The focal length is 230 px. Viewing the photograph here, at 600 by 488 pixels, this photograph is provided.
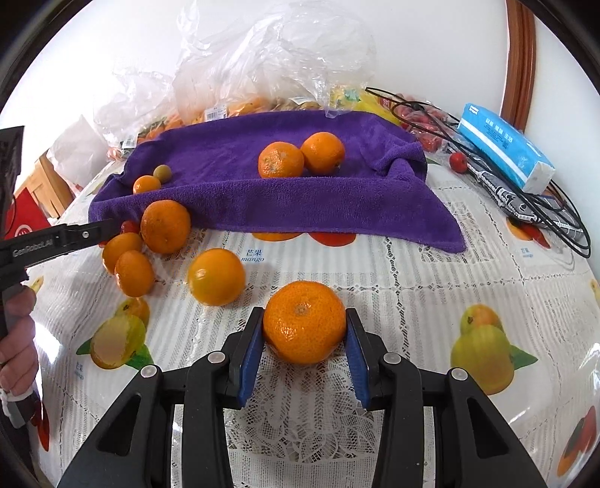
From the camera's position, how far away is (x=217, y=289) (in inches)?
4.79

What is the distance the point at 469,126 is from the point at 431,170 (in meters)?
0.146

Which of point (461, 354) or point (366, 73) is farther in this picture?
point (366, 73)

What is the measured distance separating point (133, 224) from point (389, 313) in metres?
0.223

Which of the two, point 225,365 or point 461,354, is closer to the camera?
point 225,365

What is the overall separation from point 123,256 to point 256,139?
245 millimetres

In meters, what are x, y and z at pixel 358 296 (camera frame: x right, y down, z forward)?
(0.033, 0.025, 0.136)

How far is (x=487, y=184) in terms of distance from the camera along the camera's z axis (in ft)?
0.664

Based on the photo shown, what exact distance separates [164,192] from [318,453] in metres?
0.207

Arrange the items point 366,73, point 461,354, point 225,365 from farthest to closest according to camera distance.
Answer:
point 366,73, point 461,354, point 225,365

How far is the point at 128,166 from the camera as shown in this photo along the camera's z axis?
223 millimetres

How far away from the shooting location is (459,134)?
0.842 feet

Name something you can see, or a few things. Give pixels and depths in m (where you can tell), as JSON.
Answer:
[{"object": "small red fruit", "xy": [458, 161], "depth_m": 0.228}, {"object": "mandarin", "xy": [305, 323], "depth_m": 0.094}, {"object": "purple towel", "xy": [285, 195], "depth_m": 0.159}, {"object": "blue tissue pack", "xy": [504, 146]}]

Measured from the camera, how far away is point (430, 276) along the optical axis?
0.141 m

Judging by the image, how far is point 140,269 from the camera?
0.430ft

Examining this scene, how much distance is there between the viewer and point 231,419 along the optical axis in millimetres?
88

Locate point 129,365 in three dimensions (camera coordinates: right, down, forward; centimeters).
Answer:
(-11.1, 7.0, 10.3)

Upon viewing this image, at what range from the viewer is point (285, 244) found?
168 mm
